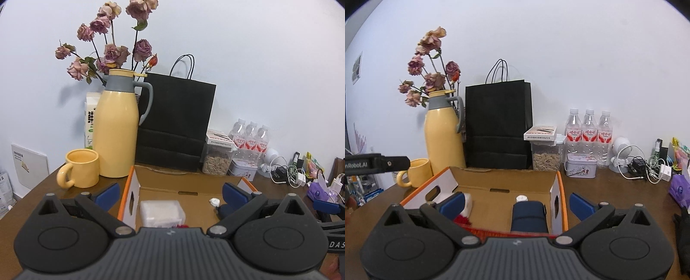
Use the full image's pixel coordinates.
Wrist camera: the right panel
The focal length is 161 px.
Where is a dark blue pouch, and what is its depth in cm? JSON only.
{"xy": [528, 217], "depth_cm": 29.9}
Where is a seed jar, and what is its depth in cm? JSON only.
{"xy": [545, 155], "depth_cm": 53.7}
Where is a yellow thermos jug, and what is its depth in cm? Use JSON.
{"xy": [443, 131], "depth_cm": 48.8}
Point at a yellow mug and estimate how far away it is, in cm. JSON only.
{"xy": [414, 173], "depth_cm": 45.2}
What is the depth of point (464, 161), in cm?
58.5
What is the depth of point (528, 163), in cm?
59.2
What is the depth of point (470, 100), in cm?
58.5
